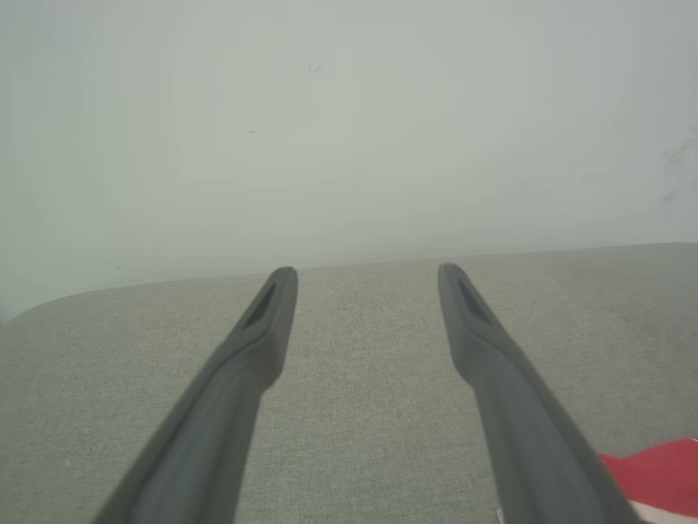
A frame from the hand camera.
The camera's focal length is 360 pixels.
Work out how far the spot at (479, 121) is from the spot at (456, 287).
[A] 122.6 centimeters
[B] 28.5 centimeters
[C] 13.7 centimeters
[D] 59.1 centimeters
D

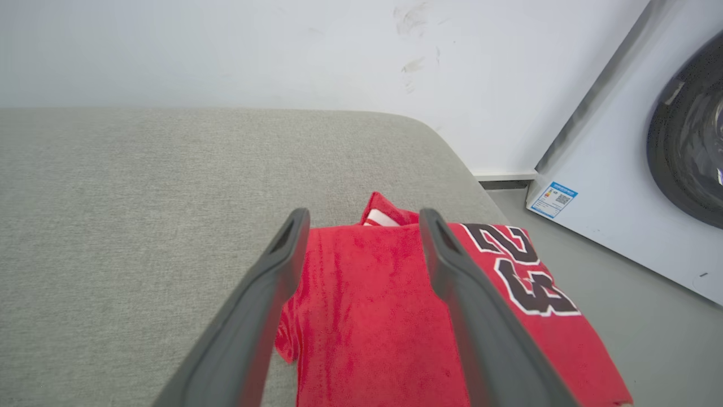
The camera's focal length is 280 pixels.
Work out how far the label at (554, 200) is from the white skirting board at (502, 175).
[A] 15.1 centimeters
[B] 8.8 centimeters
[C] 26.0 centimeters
A

